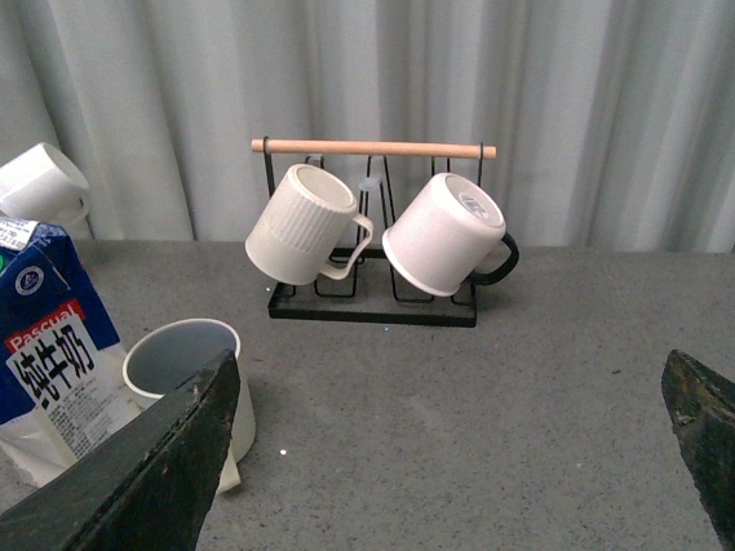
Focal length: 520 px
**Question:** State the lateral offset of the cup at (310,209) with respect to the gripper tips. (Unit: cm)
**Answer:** left 9.0 cm

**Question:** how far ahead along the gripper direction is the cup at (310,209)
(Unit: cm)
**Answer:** ~35.0 cm

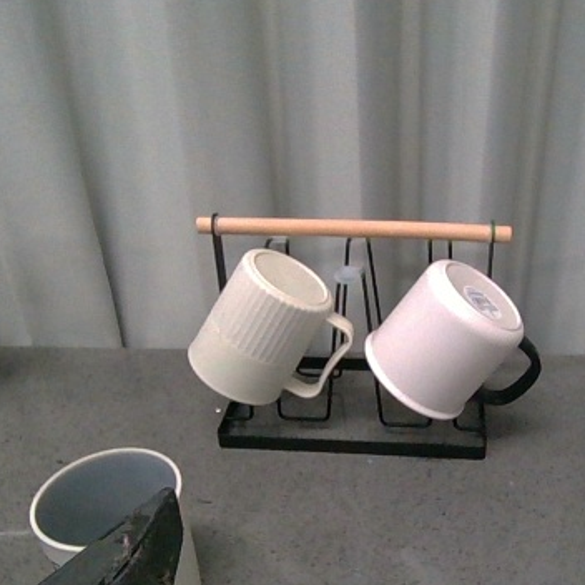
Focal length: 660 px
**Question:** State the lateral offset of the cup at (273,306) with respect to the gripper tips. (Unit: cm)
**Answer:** left 9.0 cm

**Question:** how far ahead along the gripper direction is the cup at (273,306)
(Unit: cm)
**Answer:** ~34.9 cm

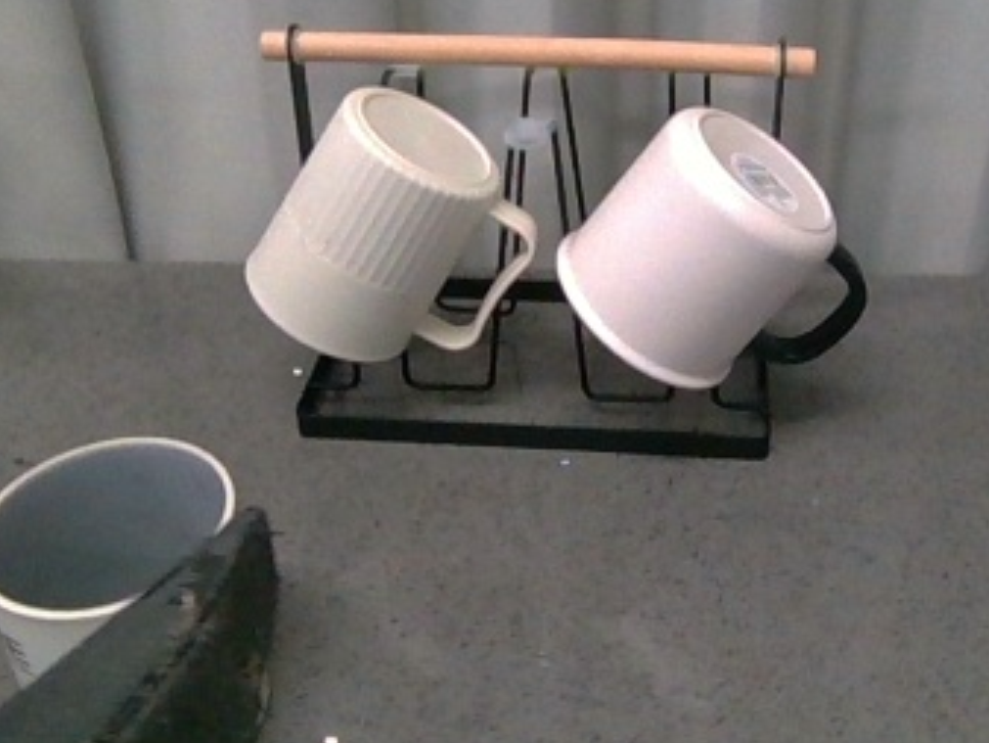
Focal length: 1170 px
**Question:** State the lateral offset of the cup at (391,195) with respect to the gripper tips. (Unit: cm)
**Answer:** left 9.0 cm

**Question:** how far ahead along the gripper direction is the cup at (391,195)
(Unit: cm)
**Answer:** ~35.1 cm

